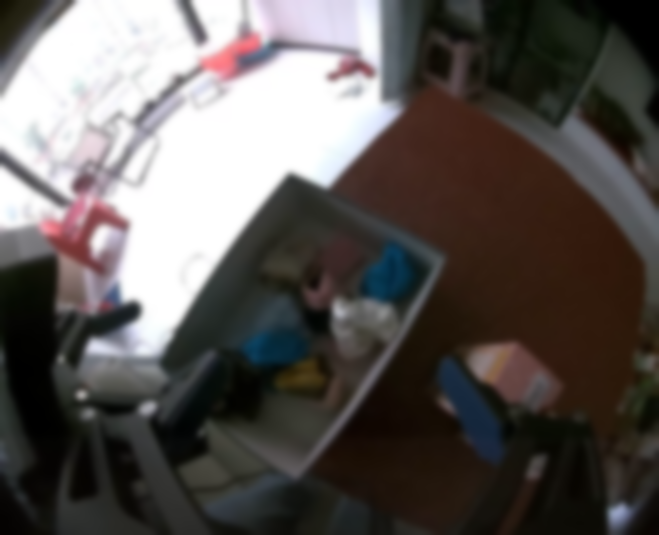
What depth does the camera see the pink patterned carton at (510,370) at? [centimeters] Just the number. 14.7
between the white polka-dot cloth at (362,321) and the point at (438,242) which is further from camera point at (438,242)
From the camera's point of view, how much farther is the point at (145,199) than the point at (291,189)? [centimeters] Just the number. 89.6
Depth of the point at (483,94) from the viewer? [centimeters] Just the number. 109.0
